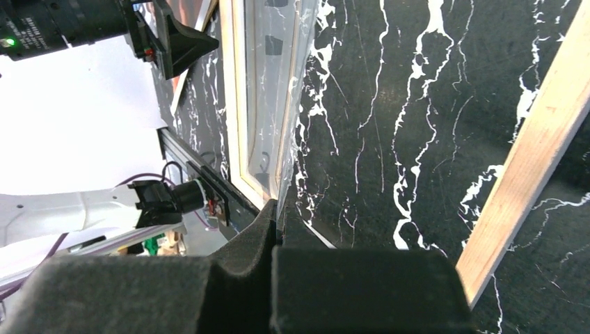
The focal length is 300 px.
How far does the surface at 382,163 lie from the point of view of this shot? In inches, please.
9.5 inches
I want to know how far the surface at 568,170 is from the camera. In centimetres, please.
14.8 centimetres
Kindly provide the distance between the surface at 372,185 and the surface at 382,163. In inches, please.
1.0 inches
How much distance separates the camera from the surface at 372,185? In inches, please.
10.1 inches
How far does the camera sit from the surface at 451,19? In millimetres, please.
171 millimetres
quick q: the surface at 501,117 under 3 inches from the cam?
nope
